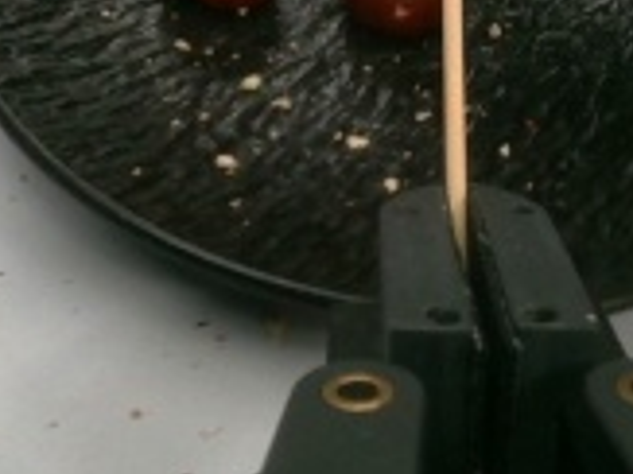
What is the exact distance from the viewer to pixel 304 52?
212 millimetres

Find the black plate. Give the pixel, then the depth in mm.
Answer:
(631, 110), 211 mm

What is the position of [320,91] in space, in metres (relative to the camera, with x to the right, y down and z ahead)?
(0.001, -0.035, 0.202)

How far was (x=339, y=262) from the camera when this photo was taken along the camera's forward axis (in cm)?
15.5

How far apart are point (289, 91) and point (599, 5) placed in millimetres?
104

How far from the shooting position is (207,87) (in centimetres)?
19.5

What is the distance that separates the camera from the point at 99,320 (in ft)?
0.54

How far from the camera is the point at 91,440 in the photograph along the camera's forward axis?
0.483 feet

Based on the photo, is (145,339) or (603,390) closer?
(603,390)

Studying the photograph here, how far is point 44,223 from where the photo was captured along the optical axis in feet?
0.58

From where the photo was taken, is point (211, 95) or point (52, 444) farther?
point (211, 95)

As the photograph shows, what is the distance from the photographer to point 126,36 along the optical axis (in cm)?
19.9

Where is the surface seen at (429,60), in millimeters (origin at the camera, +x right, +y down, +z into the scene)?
(30, -46, 217)

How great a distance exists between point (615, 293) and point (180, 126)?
95mm

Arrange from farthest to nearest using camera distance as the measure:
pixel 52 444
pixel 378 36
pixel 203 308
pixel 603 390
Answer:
1. pixel 378 36
2. pixel 203 308
3. pixel 52 444
4. pixel 603 390

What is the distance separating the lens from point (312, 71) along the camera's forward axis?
20.7 centimetres

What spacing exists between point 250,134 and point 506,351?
0.12 m

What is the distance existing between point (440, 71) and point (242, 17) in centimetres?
5.3
